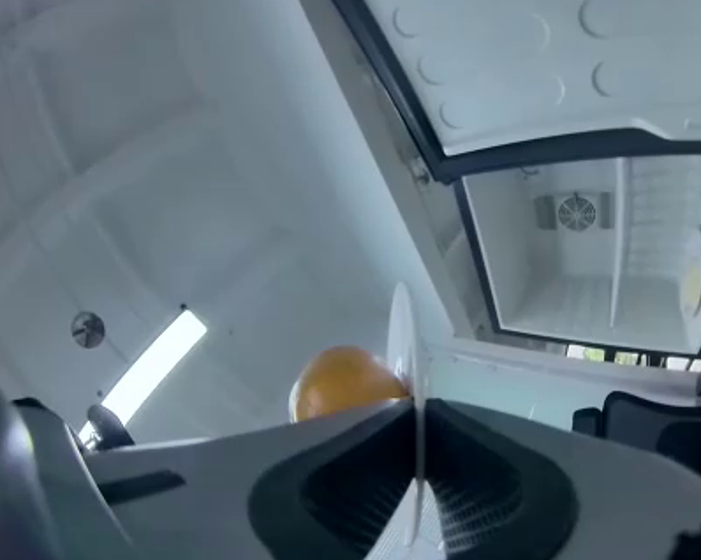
### Find the distance between the spot at <560, 400> and the camera.
Looks like 118.3 centimetres.

### Is the distance from the camera to the spot at <626, 148> smaller than the distance from the camera to the spot at <249, 80>?
Yes

### The spot at <279, 206> is how far from the camera?
Maybe 266.4 centimetres.

